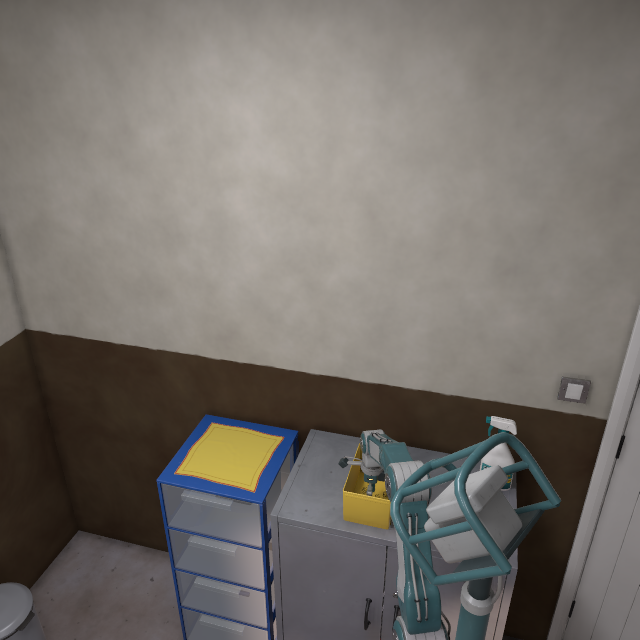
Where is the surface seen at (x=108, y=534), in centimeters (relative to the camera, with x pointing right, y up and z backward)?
(-104.4, -105.8, -290.7)

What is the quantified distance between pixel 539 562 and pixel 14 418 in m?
2.163

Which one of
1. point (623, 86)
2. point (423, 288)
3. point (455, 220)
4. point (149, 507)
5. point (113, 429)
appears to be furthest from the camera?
point (149, 507)

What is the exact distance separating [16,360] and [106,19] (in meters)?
1.378

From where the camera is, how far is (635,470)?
1948mm

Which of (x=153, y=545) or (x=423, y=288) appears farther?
(x=153, y=545)

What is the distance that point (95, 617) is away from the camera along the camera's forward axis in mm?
2534

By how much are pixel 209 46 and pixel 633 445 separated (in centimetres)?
180.6

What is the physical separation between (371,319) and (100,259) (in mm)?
1021

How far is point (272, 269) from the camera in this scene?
6.502 ft

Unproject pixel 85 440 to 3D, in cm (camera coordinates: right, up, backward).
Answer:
(-105.0, -53.9, -263.8)

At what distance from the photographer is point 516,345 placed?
1863mm

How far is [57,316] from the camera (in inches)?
92.42

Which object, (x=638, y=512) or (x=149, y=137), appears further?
(x=638, y=512)

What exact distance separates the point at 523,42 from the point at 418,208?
50.5 centimetres

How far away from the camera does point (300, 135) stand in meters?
1.751

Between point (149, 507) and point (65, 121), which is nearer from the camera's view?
point (65, 121)

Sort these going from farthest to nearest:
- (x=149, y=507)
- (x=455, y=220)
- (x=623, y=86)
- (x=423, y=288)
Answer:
(x=149, y=507)
(x=423, y=288)
(x=455, y=220)
(x=623, y=86)

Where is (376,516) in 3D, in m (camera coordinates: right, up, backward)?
(0.172, -0.597, -1.790)

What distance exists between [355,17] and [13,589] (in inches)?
90.66

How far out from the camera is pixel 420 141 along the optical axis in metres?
1.665

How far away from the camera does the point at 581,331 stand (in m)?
1.784

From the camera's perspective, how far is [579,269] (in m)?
1.703
